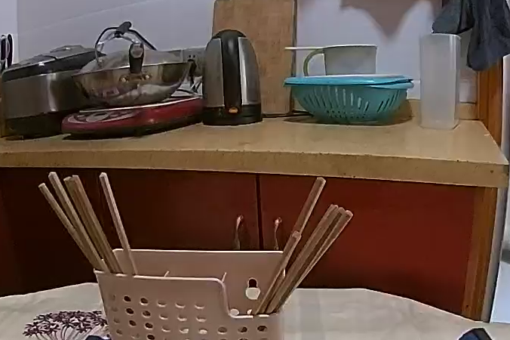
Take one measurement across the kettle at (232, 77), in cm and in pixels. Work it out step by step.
Actual size ≈ 13.5 cm
Opposite edges: (203, 77), (259, 77)
Size in pixels = 259 - 203 = 56 px
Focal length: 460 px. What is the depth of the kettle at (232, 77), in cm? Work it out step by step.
Depth = focal length * actual size / size in pixels = 460 * 13.5 / 56 = 110.9 cm
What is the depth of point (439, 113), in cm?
95.9
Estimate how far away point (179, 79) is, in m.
1.121
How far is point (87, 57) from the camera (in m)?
1.203
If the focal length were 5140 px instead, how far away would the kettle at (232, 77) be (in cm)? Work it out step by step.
Depth = focal length * actual size / size in pixels = 5140 * 13.5 / 56 = 1239.1 cm
